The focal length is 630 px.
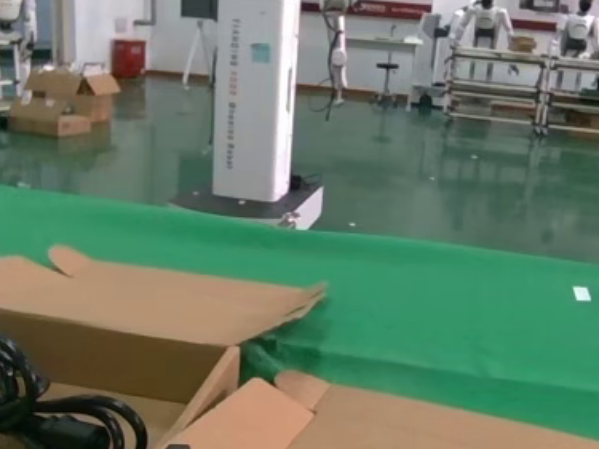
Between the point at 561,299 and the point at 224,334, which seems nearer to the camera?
the point at 224,334

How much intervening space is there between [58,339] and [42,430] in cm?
10.1

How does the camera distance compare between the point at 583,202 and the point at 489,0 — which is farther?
the point at 489,0

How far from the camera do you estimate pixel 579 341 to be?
0.577m

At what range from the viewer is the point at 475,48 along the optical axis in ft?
19.615

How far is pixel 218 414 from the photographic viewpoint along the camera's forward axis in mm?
384

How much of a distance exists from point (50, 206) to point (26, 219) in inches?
2.04

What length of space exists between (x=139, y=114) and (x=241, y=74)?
11.269 ft

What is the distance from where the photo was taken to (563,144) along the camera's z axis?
17.691 feet

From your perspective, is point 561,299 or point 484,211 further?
point 484,211

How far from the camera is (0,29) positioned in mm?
5144

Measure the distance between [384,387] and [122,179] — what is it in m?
3.619

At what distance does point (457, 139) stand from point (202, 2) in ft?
10.660

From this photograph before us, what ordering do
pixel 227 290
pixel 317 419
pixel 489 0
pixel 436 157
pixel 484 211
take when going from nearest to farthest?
pixel 317 419 → pixel 227 290 → pixel 484 211 → pixel 436 157 → pixel 489 0

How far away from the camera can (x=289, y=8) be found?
247.8 cm

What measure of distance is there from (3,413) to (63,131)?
483.7 centimetres

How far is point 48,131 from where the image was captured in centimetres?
490.2

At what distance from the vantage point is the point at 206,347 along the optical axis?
0.466 metres

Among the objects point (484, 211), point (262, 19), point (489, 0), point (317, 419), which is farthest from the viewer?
point (489, 0)

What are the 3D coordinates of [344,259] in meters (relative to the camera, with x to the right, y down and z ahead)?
(0.055, 0.042, 0.759)

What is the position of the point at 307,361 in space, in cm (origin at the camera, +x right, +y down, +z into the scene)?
(0.8, 11.5, 53.2)

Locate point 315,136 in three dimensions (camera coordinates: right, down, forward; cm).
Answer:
(14.3, -74.5, 530.2)

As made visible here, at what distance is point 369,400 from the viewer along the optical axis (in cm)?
47.7
